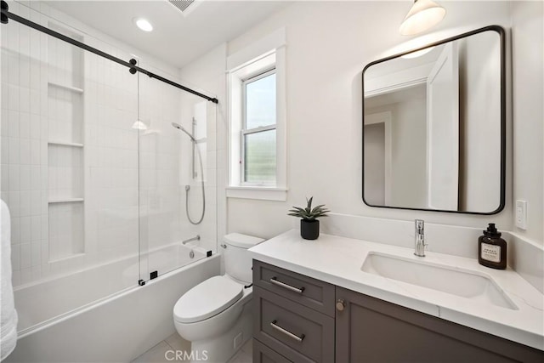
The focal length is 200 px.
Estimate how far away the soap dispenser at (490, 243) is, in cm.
83.6
